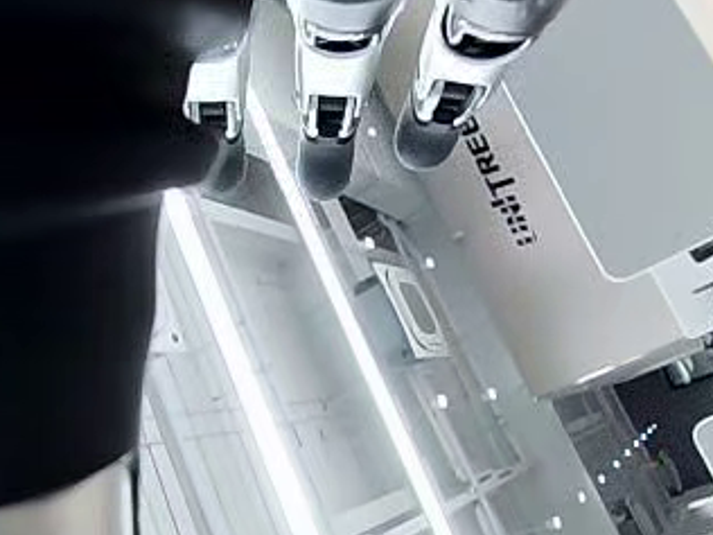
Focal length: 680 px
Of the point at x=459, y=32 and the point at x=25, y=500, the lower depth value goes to the point at x=25, y=500.
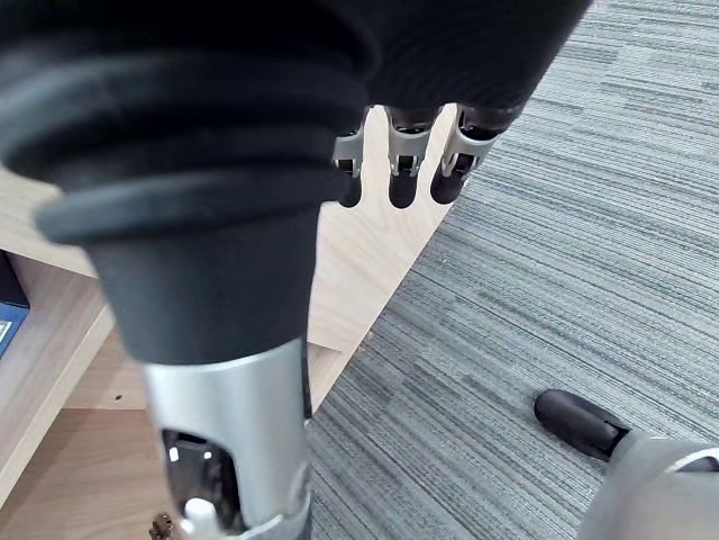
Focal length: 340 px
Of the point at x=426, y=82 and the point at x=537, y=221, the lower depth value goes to the point at x=426, y=82.
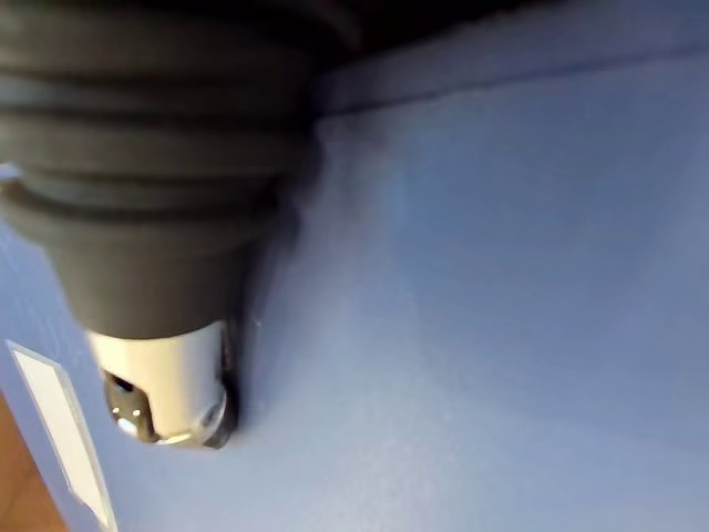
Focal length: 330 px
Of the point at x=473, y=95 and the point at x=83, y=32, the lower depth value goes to the point at x=83, y=32.
